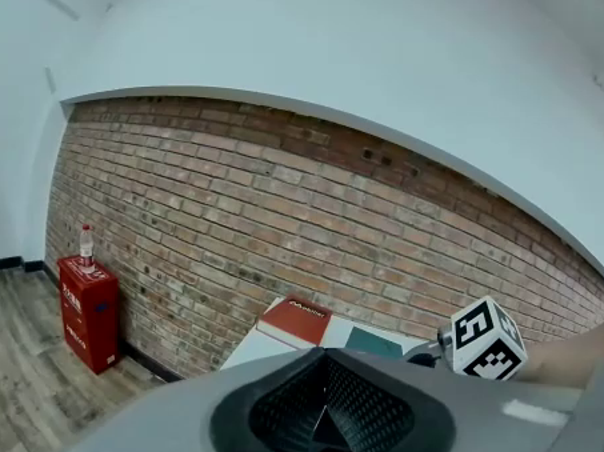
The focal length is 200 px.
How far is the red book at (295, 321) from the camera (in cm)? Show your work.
True span ≈ 16.0 cm
Endpoints: (270, 310), (322, 333)
Span in pixels = √((322 − 270)² + (333 − 310)²) = 57 px
Distance from the camera = focal length × true span / span in pixels = 200 × 16.0 / 57 = 56.1 cm
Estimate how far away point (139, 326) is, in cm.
84.5
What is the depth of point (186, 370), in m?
0.853
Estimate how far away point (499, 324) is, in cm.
15.8
